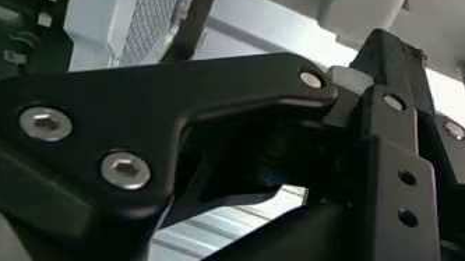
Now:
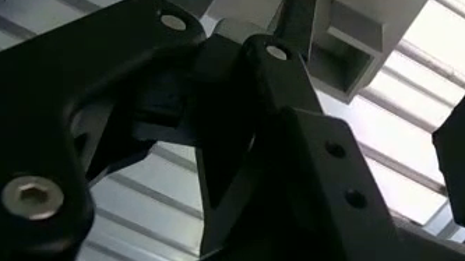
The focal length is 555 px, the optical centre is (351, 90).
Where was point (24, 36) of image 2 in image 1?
hidden
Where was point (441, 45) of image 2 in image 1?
out of view
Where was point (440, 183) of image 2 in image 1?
out of view
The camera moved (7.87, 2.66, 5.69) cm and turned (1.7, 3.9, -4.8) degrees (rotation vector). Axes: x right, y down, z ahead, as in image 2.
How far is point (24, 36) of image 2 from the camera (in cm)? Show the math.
In image 1: hidden, so can't triangulate
Estimated depth: about 34.8 cm
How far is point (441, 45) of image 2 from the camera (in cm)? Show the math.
In image 1: out of view, so can't triangulate
Estimated depth: about 34.3 cm
